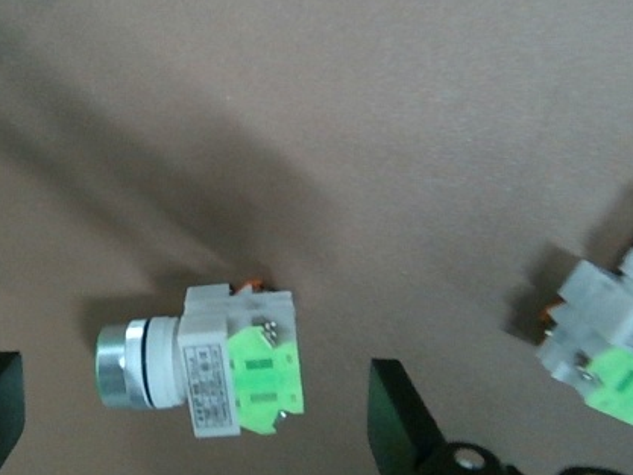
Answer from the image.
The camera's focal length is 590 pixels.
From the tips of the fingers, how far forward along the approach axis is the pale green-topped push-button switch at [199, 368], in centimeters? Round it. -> approximately 1 centimeter
